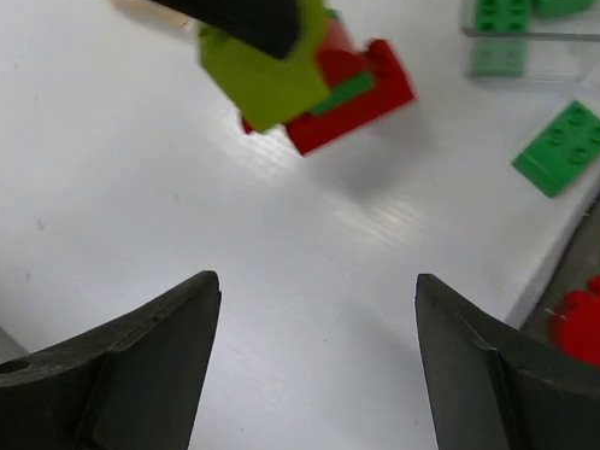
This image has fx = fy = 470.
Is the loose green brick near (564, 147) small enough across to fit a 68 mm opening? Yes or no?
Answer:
Yes
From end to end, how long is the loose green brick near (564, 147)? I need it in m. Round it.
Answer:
0.05 m
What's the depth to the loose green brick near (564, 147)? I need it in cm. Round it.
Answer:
27 cm
